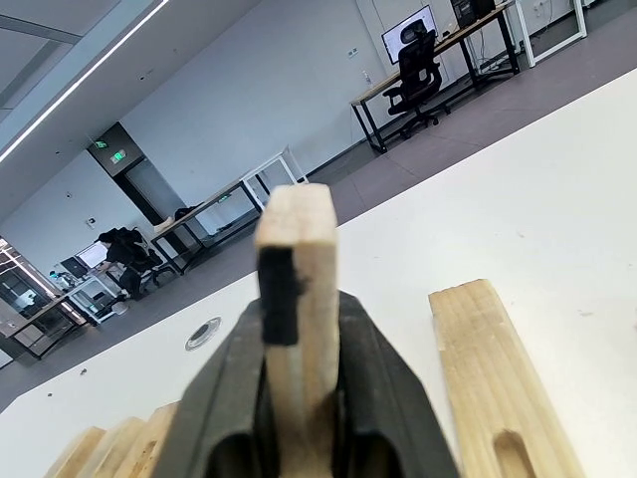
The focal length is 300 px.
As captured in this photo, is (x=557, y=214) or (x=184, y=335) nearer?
(x=557, y=214)

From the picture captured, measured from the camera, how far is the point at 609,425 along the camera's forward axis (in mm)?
120

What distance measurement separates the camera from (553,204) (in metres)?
0.253

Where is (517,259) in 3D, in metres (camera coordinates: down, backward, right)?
(-0.001, -0.228, 0.151)

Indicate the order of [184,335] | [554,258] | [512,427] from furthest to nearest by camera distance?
[184,335] → [554,258] → [512,427]

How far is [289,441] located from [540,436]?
10.7 centimetres

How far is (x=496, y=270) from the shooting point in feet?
0.751

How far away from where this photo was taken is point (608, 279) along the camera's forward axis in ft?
0.573

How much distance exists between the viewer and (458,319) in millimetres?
180

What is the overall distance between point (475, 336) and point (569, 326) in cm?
5.3

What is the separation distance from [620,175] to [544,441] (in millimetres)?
240

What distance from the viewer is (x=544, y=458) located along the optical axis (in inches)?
4.21

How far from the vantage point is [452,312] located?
0.188 metres

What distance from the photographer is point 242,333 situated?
7.1cm

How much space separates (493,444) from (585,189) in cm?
23.5

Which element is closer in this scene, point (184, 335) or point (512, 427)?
point (512, 427)

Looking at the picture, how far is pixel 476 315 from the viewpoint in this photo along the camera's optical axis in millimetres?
176

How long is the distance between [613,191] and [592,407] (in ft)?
0.607

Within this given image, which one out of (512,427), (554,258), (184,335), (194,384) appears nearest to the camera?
(194,384)

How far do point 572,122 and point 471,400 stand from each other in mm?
368

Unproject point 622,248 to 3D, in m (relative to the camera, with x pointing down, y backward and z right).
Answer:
(-0.008, -0.184, 0.189)

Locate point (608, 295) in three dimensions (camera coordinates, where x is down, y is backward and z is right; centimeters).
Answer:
(1.9, -16.7, 16.3)
